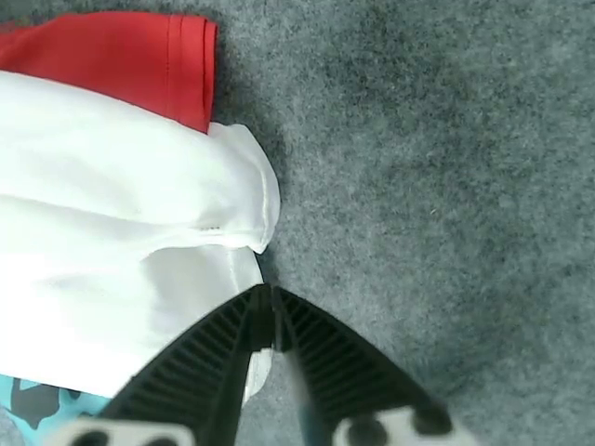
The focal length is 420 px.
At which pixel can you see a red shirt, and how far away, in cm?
(112, 56), 19.6 cm

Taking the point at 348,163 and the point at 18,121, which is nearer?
the point at 18,121

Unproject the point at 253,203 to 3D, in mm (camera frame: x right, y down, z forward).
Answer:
(-20, -10, 192)

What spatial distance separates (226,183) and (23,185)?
0.073 meters

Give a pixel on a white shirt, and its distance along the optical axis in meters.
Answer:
(112, 204), 0.160 meters

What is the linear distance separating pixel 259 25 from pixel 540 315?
22.7 cm

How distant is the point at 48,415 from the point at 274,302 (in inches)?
6.18

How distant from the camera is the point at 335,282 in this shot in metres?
0.247

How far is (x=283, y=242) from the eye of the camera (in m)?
0.245

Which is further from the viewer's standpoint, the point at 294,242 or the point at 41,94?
the point at 294,242

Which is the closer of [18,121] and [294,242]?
[18,121]

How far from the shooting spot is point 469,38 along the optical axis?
0.220 m

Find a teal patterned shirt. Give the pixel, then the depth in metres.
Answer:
[27, 399], 0.198 metres

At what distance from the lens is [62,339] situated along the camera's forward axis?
16.6 centimetres

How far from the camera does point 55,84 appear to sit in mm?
154

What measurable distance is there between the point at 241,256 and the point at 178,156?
0.070 meters

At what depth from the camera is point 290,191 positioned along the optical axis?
0.240 meters

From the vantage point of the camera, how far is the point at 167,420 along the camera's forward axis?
0.260 ft

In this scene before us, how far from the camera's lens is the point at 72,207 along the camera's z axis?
0.153 metres

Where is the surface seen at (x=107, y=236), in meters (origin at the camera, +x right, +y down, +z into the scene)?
(-0.071, 0.005, 0.159)
